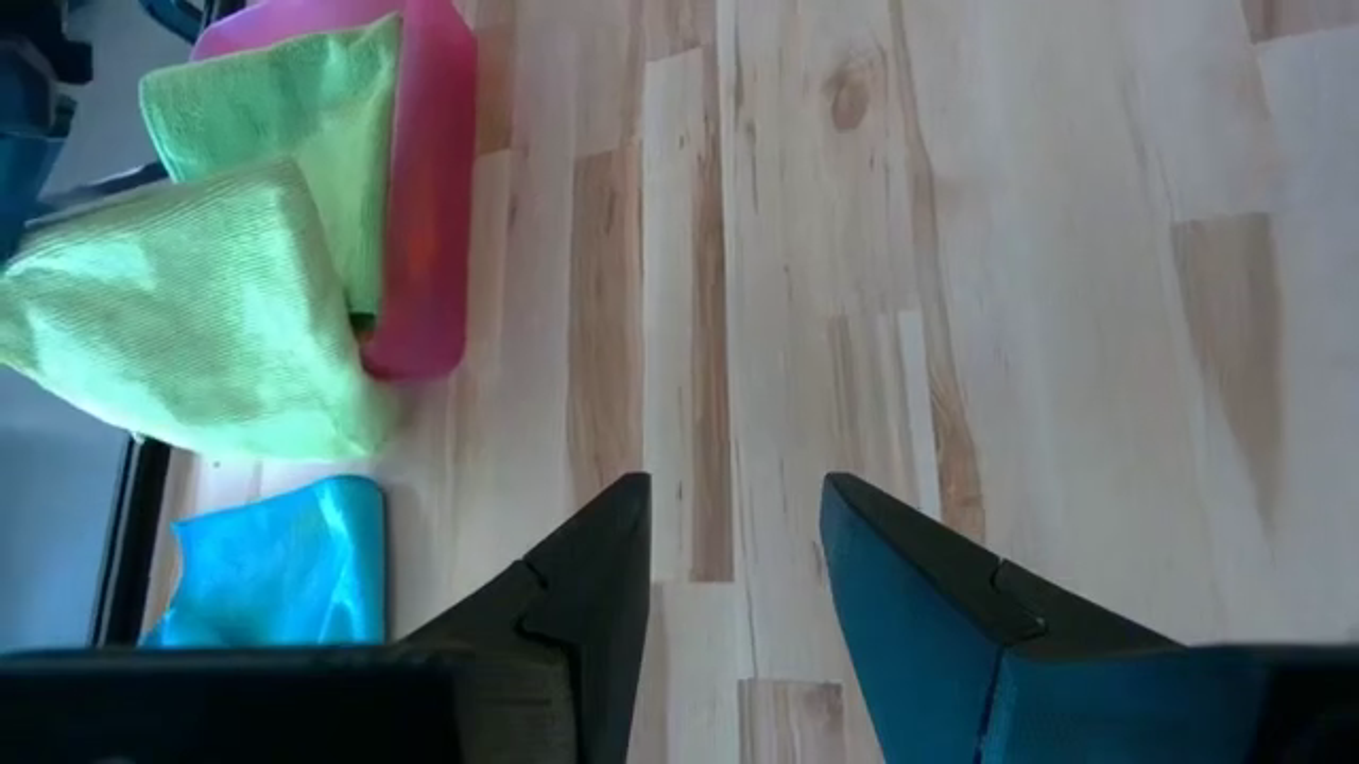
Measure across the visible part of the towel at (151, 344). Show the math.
Real span ≈ 14.0 cm
Endpoints: (23, 373), (344, 303)
Span in the image = √((344 − 23)² + (373 − 303)²) = 329 px
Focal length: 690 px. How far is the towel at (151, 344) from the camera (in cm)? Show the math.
Depth = focal length × real span ÷ span in the image = 690 × 14.0 ÷ 329 = 29.4 cm
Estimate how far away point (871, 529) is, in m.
0.084
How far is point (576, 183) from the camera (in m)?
0.381
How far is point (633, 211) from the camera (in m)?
0.362
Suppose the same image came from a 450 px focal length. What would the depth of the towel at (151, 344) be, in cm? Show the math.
Depth = focal length × real span ÷ span in the image = 450 × 14.0 ÷ 329 = 19.1 cm
